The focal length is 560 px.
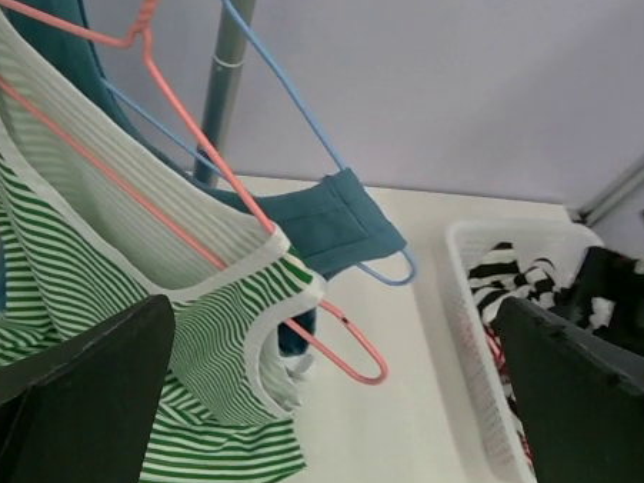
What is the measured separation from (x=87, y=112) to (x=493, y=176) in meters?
0.689

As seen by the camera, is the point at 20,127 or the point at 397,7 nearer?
the point at 20,127

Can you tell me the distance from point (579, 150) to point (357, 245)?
618 mm

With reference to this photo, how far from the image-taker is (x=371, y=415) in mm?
652

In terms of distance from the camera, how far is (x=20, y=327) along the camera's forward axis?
557mm

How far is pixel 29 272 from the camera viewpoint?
0.543m

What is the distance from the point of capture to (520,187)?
91.4 centimetres

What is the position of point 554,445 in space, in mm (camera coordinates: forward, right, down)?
(114, 49, 43)

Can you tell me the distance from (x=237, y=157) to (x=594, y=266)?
46.6 cm

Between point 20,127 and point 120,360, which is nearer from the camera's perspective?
point 120,360

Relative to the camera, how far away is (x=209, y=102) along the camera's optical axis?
420mm

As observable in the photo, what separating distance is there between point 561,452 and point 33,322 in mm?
550

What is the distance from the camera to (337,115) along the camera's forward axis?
71.4cm

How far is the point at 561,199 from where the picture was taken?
0.958 meters

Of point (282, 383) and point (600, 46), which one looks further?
point (600, 46)

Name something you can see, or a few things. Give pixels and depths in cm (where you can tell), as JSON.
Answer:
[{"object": "pink hanger", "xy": [182, 123]}, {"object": "teal garment", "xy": [324, 220], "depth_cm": 36.9}, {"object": "blue hanger", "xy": [329, 145]}]

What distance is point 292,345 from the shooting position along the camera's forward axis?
0.488 metres

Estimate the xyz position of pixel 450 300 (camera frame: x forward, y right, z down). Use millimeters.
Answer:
(717, 168, 77)
